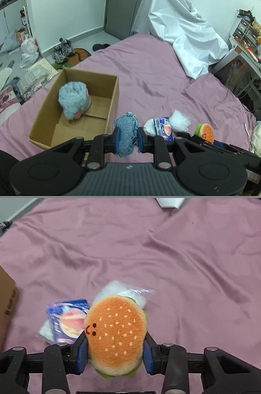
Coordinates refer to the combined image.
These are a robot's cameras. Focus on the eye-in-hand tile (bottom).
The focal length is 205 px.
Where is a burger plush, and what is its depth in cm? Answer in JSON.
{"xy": [116, 329], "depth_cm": 12.0}
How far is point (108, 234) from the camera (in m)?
0.368
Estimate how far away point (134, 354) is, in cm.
11.6
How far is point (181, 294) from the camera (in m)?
0.260
